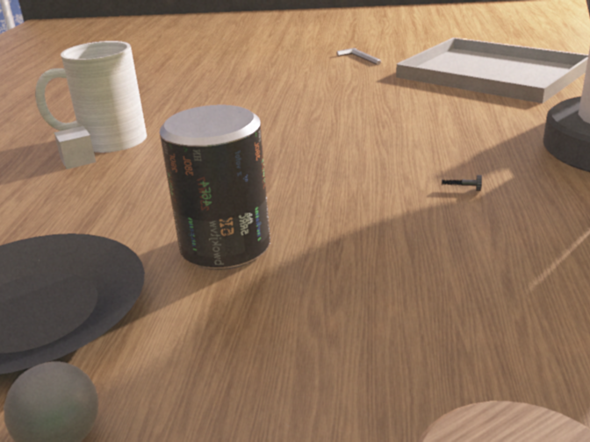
1. Looking at this photo, what's the depth of the block @ (75, 147)?
A) 0.676 m B) 0.359 m
A
2. In this image, which is closer: the bolt @ (465, 182) or the plate @ (19, 304)?
A) the bolt B) the plate
B
3. Please compare the tray @ (495, 67) and pixel (558, 124) and say which is nearer to the camera.
A) the tray @ (495, 67) B) pixel (558, 124)
B
4. Is it more than 0.1 m from the camera to pixel (508, 417)?
A) No B) Yes
B
